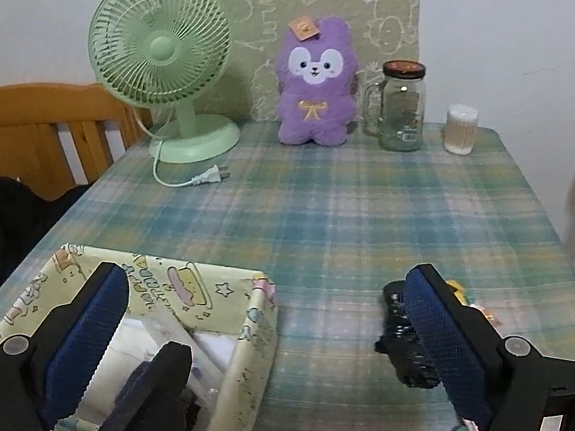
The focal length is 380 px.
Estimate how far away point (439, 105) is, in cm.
66.6
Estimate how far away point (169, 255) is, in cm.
43.4
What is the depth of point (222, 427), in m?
0.169
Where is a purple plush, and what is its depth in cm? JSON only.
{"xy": [314, 70], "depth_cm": 60.3}
